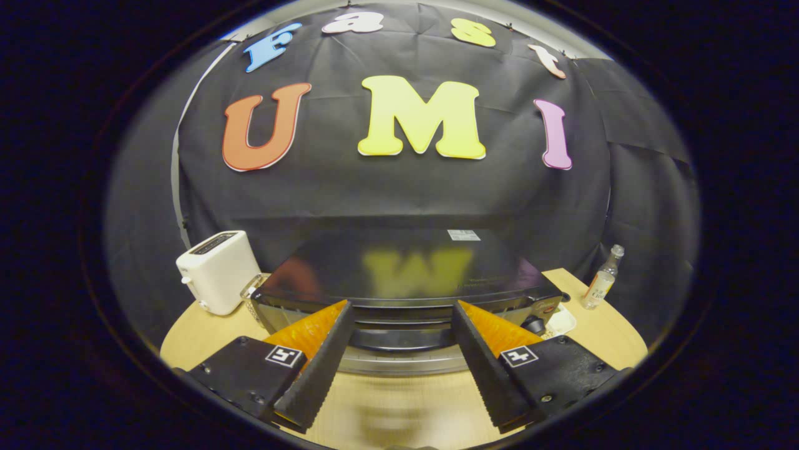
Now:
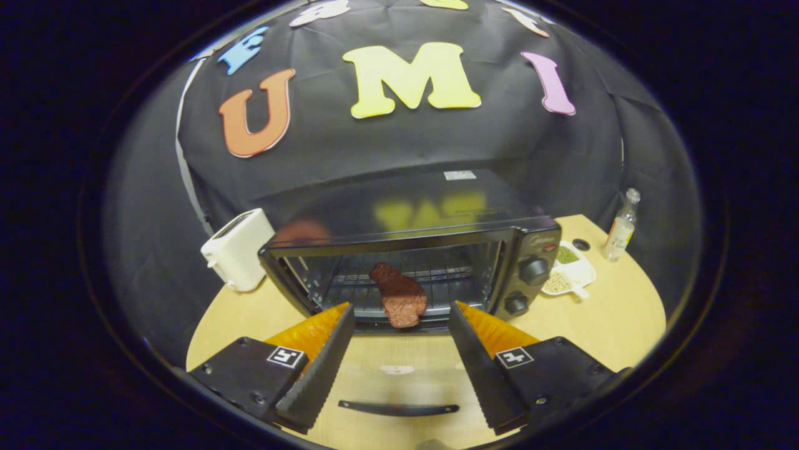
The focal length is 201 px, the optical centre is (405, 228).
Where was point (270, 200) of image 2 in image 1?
[255, 223]
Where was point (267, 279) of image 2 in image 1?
[243, 306]
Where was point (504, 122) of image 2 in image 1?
[503, 177]
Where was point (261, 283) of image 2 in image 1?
[237, 309]
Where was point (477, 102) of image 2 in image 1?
[481, 154]
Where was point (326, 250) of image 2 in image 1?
hidden
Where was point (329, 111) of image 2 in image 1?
[336, 140]
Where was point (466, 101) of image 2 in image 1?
[472, 152]
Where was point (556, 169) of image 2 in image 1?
[544, 224]
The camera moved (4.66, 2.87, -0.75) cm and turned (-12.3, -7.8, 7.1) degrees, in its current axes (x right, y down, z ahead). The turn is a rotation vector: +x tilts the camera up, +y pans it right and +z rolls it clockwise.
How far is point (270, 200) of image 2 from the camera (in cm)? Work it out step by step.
In image 1: (255, 223)
Lens distortion: too large to triangulate
Depth: about 52.5 cm
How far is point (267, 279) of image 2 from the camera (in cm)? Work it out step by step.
In image 1: (243, 306)
Lens distortion: too large to triangulate
Depth: about 41.8 cm
